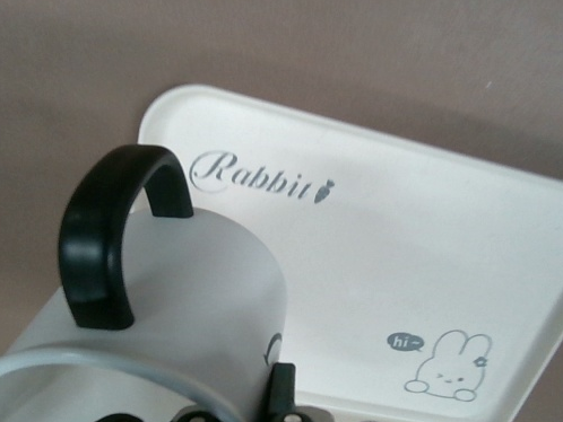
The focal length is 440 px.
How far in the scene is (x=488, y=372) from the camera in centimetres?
32.1

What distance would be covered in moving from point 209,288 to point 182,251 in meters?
0.018

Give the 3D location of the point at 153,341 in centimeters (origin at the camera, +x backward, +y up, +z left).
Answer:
(-11.4, -3.5, 3.4)

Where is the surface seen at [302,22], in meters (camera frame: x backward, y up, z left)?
(-0.241, 0.102, -0.011)

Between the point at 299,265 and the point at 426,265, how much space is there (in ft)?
0.280

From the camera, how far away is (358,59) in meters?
0.248

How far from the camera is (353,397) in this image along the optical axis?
1.074ft

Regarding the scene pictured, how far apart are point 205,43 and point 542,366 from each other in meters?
0.320

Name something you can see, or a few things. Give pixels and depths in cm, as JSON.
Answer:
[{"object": "white cup", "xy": [185, 290], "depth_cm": 13.3}, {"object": "black handle", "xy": [114, 235], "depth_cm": 10.7}]

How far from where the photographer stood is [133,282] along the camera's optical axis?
0.429 ft

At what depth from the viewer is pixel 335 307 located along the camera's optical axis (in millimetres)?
299

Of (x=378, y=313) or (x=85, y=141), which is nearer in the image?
(x=85, y=141)

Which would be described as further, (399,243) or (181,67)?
(399,243)

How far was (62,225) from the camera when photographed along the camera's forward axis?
0.352 ft

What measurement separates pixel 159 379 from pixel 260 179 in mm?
171

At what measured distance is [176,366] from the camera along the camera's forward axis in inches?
4.35

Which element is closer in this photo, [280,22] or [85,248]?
[85,248]

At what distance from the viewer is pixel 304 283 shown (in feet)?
0.960
